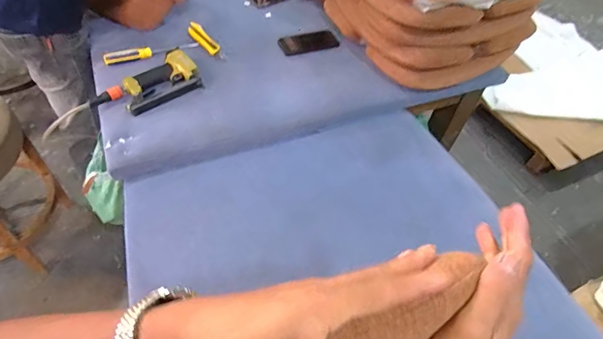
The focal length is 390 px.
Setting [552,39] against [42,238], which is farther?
[552,39]

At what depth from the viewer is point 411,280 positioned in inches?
9.21

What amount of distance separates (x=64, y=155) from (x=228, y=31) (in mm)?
1257

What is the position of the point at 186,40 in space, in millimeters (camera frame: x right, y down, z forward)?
(-318, -358, 1076)

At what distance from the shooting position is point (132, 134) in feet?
2.822

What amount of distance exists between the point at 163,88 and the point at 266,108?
0.839 ft

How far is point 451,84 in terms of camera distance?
3.445 feet

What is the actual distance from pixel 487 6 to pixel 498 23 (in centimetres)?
8.2

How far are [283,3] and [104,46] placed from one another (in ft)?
1.791

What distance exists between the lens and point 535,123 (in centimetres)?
194.8

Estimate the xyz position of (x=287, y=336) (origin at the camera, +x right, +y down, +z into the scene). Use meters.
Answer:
(-0.008, 0.090, 0.208)

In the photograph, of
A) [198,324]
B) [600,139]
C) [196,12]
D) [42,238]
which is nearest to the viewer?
[198,324]

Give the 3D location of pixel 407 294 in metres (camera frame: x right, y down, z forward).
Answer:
(0.063, 0.074, 0.230)

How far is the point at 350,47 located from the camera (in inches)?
43.71

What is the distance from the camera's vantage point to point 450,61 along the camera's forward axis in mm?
977

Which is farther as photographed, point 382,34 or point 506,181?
point 506,181

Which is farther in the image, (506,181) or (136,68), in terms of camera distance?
(506,181)

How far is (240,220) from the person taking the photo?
2.784 ft

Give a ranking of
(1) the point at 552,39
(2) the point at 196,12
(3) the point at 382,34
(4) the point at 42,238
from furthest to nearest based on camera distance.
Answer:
(1) the point at 552,39 → (4) the point at 42,238 → (2) the point at 196,12 → (3) the point at 382,34

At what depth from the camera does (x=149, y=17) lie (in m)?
1.114

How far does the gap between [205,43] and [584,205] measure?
177.6 centimetres

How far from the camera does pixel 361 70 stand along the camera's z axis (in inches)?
41.53

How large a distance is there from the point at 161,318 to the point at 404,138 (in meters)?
0.790
